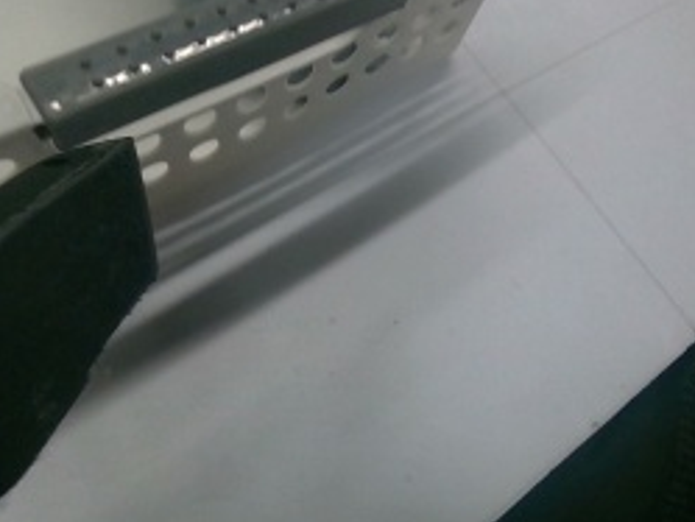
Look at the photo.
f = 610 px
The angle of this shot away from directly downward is 20 degrees.
